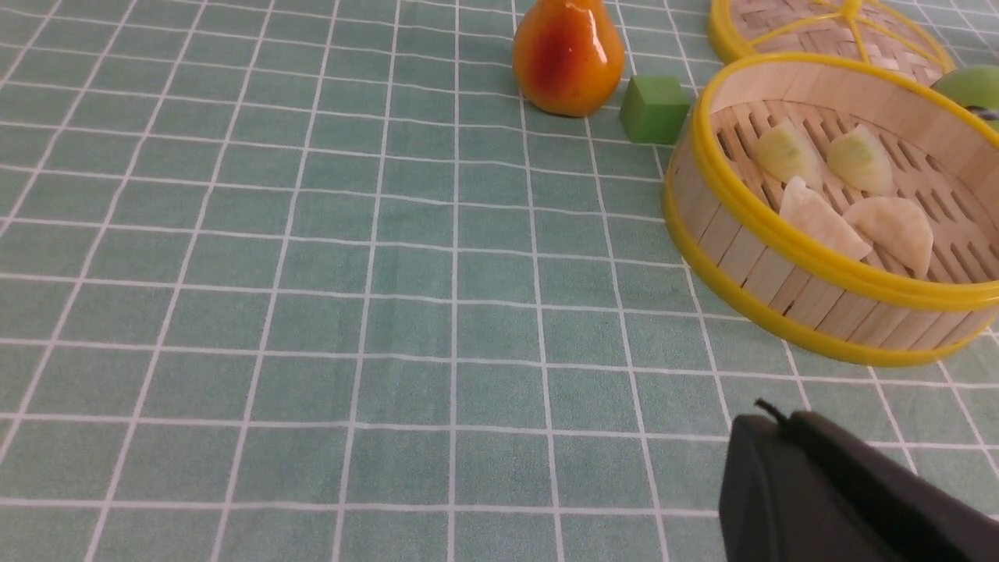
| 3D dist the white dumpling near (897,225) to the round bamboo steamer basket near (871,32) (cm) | 27.5 |
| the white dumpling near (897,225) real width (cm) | 3.1 |
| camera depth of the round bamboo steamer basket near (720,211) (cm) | 40.2 |
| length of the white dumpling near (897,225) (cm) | 4.8 |
